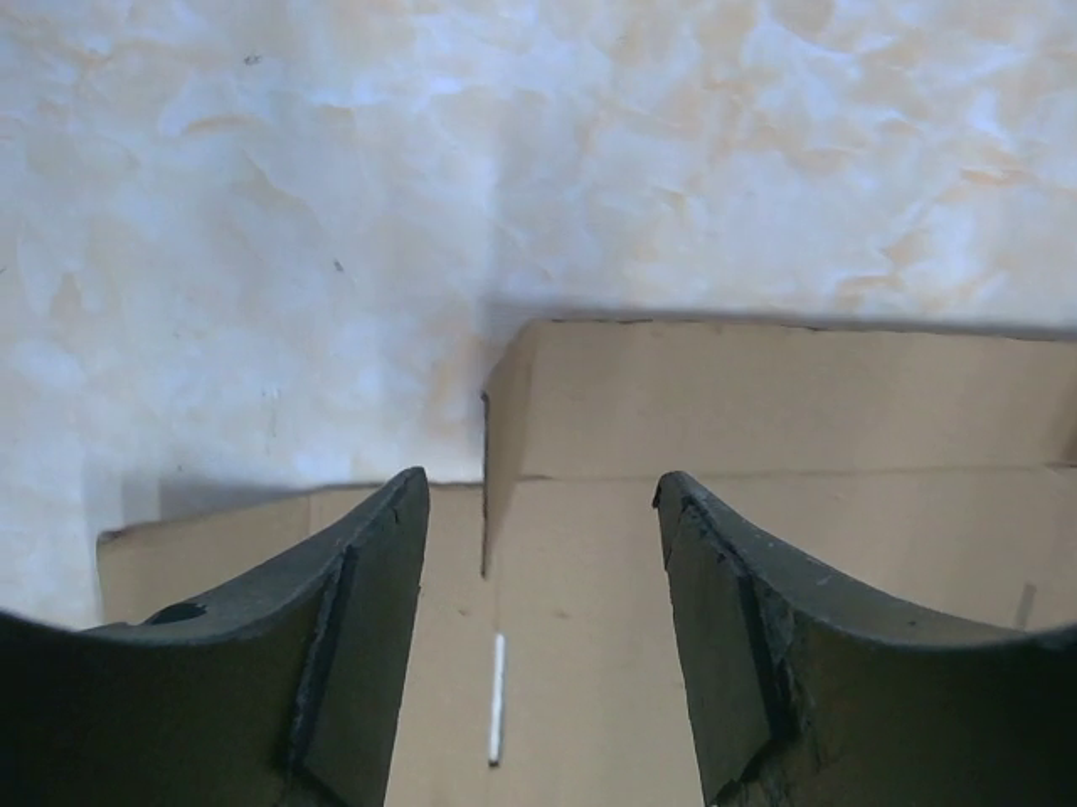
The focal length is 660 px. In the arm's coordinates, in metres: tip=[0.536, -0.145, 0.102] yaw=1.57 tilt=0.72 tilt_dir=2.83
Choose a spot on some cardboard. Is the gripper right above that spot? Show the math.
Cardboard: pixel (906, 458)
Going straight down, the gripper lands at: (497, 420)
Gap right in the image ≈ 0.171 m
Gap up in the image ≈ -0.028 m
Image right, in the arm's axes = (cos(yaw), sin(yaw)) = (cos(1.57), sin(1.57)) = (0.001, 1.000)
Image up, in the arm's axes = (-sin(yaw), cos(yaw)) = (-1.000, 0.001)
Move = gap right · image right + gap up · image up = 0.171 · (0.001, 1.000) + (-0.028) · (-1.000, 0.001) = (0.028, 0.171) m
New position = tip + move = (0.536, -0.145) + (0.028, 0.171) = (0.564, 0.026) m
Length of the move = √(0.028² + 0.171²) = 0.173 m
Lined up (within 0.02 m)? 0.173 ≥ 0.02, so no
